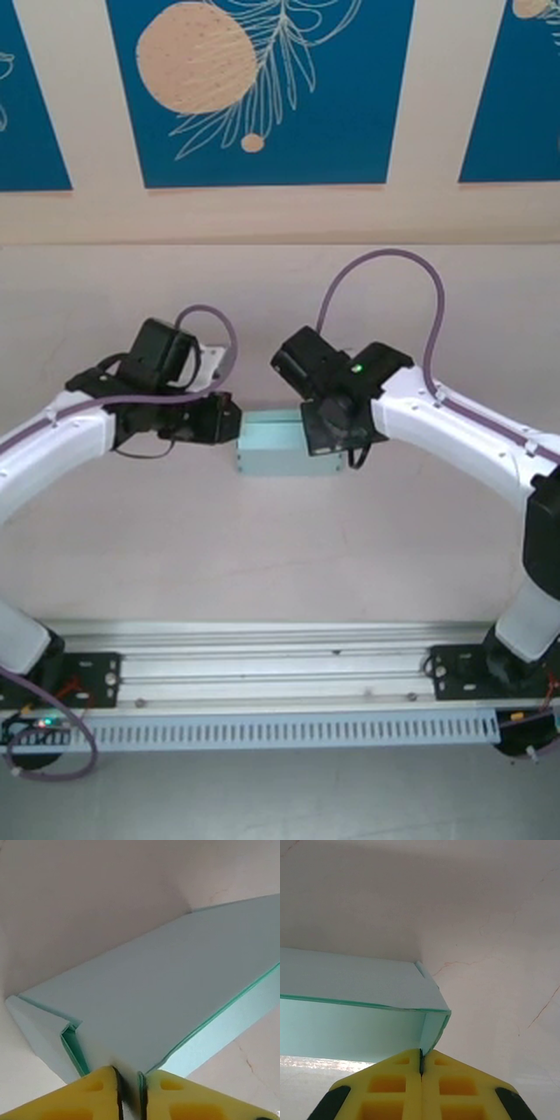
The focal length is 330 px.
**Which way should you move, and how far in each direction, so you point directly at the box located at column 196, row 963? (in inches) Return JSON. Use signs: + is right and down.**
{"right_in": 1.0, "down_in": -0.4}

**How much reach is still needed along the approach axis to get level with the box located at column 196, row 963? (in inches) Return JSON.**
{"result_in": 2.2}

